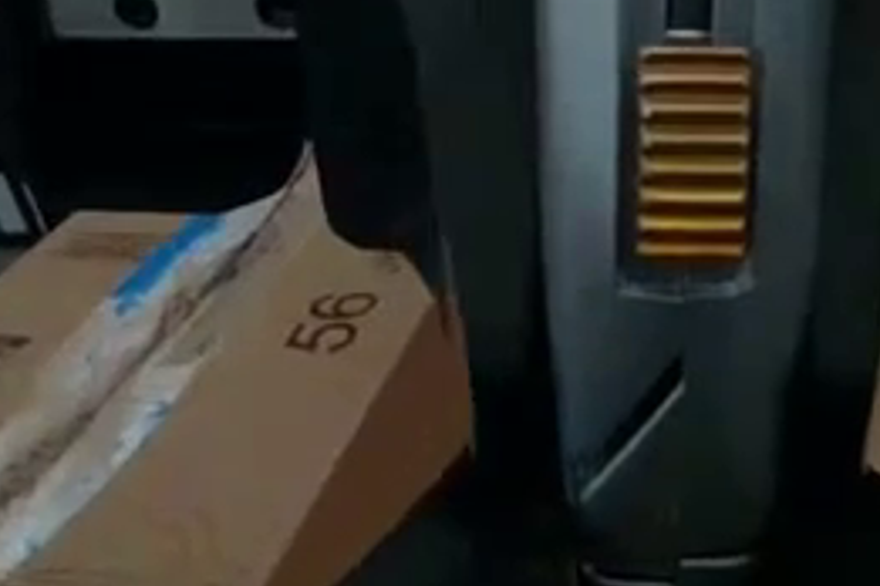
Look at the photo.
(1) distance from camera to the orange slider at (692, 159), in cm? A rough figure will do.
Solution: 7 centimetres.
